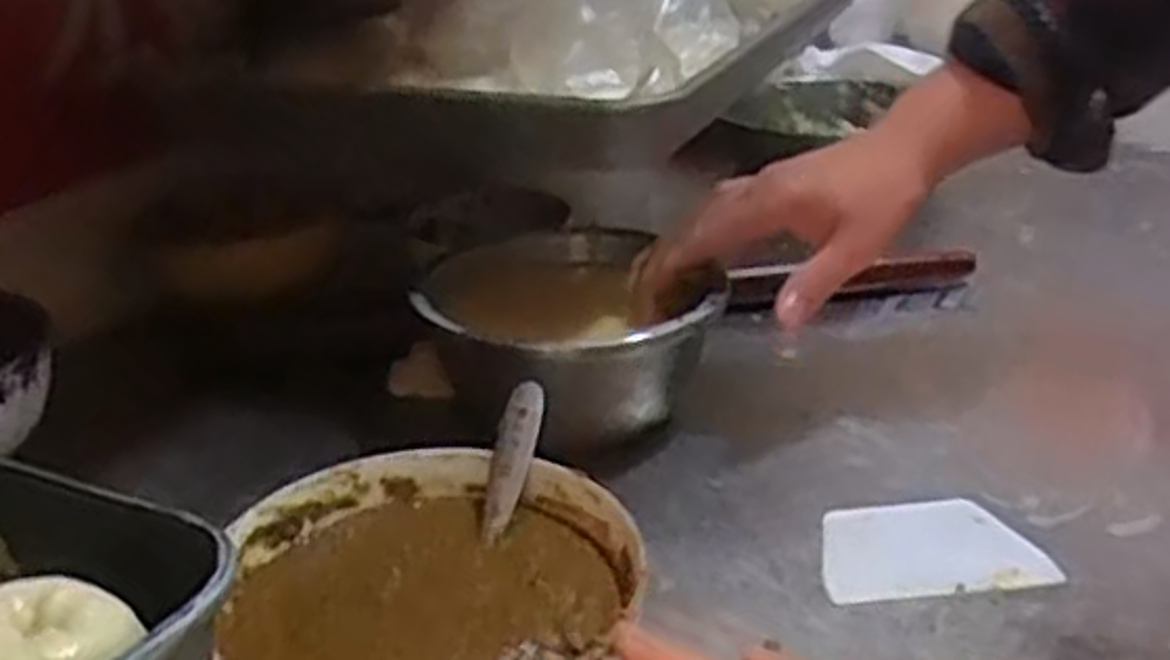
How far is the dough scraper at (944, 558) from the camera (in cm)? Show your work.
Edge pixels: (822, 584), (1056, 563)
Physical size ≈ 12.1 cm
Apparent size = sqrt((1056 - 822)^2 + (584 - 563)^2) = 235 px
Focal length ≈ 1240 px
Depth = focal length * physical size / apparent size = 1240 * 12.1 / 235 = 63.8 cm
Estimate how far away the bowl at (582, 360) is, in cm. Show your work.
Edge pixels: (409, 298), (728, 298)
Physical size ≈ 19.8 cm
Apparent size = 728 - 409 = 319 px
Depth = focal length * physical size / apparent size = 1240 * 19.8 / 319 = 77.0 cm
